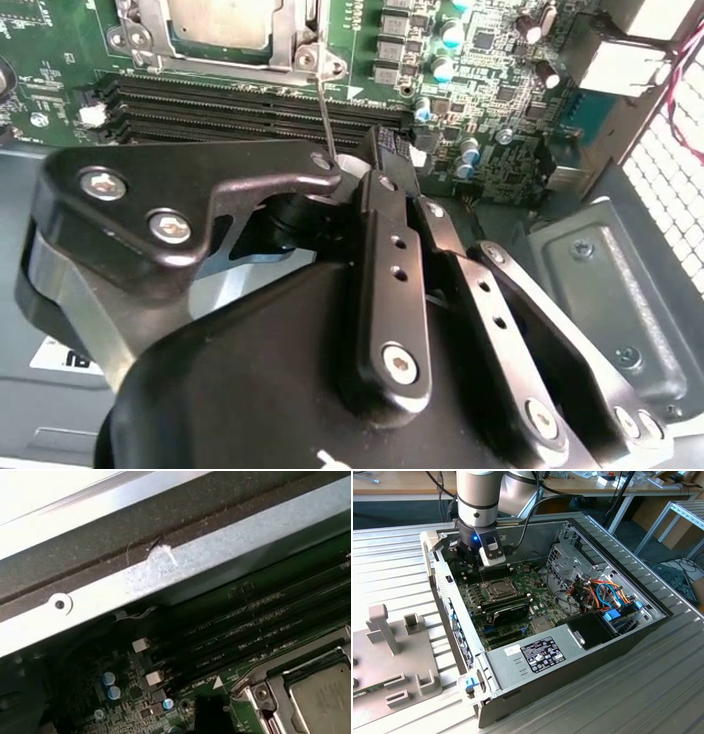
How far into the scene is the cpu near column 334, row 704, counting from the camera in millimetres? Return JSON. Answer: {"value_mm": 207}
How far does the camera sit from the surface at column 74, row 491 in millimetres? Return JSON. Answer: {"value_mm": 263}
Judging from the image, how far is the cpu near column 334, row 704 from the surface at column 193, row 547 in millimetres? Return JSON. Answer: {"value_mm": 176}
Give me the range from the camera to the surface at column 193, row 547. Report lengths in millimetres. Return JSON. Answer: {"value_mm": 74}
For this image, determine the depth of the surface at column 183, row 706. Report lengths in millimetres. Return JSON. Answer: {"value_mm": 220}
